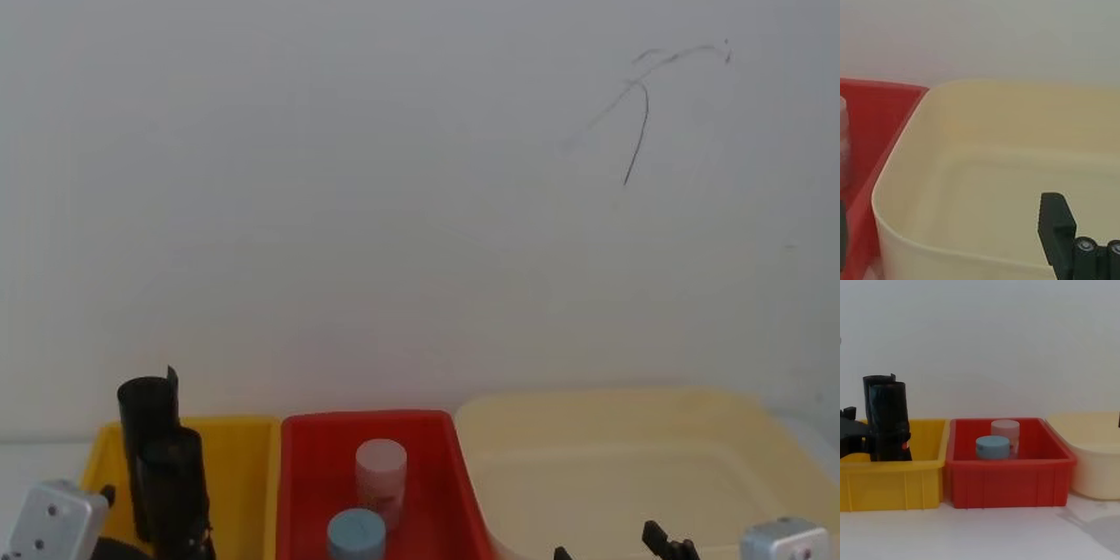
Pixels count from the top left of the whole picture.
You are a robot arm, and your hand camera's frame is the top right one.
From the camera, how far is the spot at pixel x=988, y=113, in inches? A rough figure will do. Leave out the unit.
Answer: 18
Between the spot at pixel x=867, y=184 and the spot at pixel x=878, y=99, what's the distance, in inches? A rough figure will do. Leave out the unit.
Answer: 6
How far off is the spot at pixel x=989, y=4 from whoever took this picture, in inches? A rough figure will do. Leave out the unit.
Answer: 19
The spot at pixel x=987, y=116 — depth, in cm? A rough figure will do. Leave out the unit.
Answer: 46
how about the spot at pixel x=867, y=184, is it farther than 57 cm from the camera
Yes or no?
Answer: No
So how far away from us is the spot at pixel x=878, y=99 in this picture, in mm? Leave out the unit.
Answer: 453
